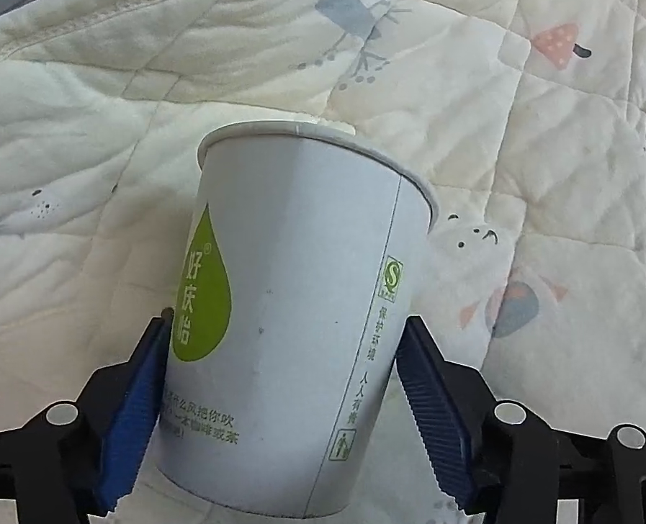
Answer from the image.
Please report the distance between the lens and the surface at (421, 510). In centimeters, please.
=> 11.9 cm
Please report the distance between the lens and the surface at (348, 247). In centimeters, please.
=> 9.3 cm
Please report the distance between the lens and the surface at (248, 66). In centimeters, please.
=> 12.8 cm
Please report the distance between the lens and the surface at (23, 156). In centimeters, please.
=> 11.0 cm
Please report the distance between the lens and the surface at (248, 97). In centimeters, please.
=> 13.9 cm
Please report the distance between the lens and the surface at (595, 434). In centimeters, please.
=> 12.0 cm
